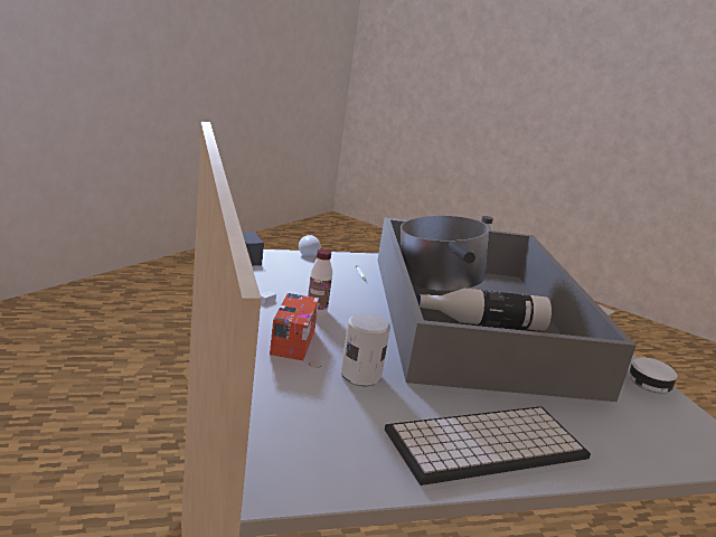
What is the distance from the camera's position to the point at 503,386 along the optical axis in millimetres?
1169

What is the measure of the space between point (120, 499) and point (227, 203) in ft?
4.737

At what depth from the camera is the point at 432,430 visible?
100.7 cm

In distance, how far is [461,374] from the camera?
115.4 cm

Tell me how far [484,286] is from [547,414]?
574 millimetres

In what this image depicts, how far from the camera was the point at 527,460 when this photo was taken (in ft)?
3.193

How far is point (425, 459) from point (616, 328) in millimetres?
504

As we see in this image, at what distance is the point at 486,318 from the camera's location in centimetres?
138.1

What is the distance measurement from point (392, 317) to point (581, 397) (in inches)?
16.18

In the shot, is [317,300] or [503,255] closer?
[317,300]

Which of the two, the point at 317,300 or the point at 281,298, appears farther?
the point at 281,298

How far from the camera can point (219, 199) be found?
0.974m

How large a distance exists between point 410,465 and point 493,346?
30.1cm

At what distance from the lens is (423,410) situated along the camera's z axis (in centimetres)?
108.5

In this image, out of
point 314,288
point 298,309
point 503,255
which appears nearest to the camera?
point 298,309

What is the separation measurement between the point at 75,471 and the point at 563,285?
1.652 metres

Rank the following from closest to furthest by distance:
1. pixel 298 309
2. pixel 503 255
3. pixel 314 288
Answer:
pixel 298 309
pixel 314 288
pixel 503 255

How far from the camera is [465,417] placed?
1.051 metres

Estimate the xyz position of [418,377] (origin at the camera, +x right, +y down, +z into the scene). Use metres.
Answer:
(0.109, 0.195, 1.152)

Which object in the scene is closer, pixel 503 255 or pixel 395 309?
pixel 395 309

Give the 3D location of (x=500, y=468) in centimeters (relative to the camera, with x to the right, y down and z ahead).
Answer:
(21.1, 29.5, 95.1)

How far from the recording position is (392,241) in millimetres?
1499

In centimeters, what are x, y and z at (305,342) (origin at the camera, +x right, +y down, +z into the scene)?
(-9.4, 13.5, 116.8)
